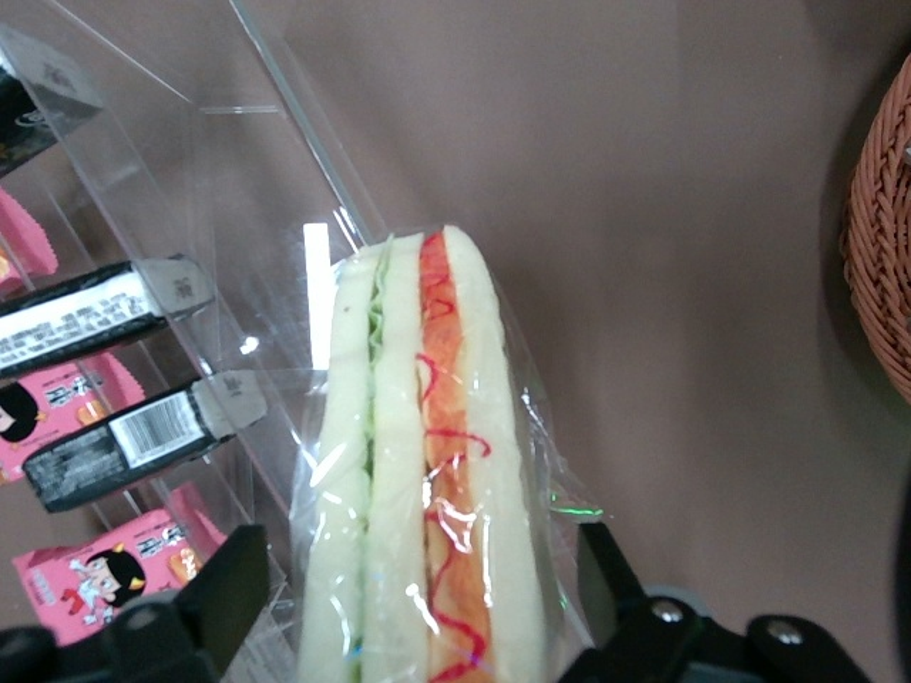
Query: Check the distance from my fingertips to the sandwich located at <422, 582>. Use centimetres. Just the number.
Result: 4.2
